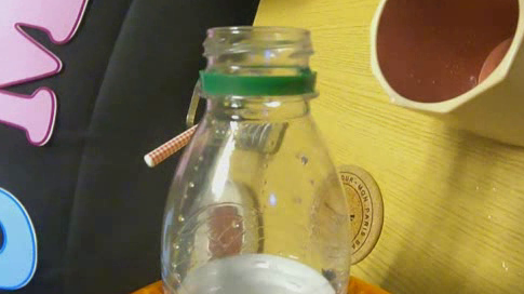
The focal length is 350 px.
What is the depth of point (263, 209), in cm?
8.9
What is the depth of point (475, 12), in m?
0.153
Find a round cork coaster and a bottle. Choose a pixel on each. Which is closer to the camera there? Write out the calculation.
Round cork coaster: pixel (359, 184), depth ~ 28.5 cm
Bottle: pixel (257, 246), depth ~ 8.8 cm
Compare the depths: 8.8 < 28.5
Answer: bottle
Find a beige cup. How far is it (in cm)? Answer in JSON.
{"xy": [473, 47], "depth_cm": 17.5}
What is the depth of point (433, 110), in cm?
11.9
